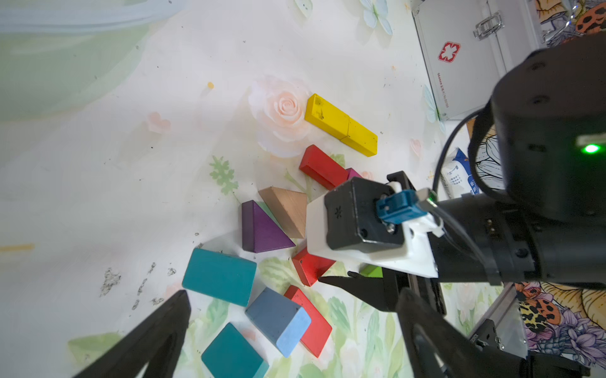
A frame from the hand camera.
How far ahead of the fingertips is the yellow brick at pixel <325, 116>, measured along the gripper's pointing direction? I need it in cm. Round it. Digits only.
21
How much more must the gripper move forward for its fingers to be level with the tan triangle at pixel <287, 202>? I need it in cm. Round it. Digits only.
11
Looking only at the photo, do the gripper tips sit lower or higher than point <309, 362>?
higher
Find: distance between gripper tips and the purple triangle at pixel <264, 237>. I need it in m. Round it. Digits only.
0.09
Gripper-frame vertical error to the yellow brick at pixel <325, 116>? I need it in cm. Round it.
up: 4
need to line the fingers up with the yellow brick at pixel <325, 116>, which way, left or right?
right
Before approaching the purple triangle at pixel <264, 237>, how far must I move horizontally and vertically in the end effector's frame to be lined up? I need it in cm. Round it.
left: 3 and down: 3
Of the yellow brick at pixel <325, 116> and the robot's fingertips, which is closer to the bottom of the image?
the robot's fingertips
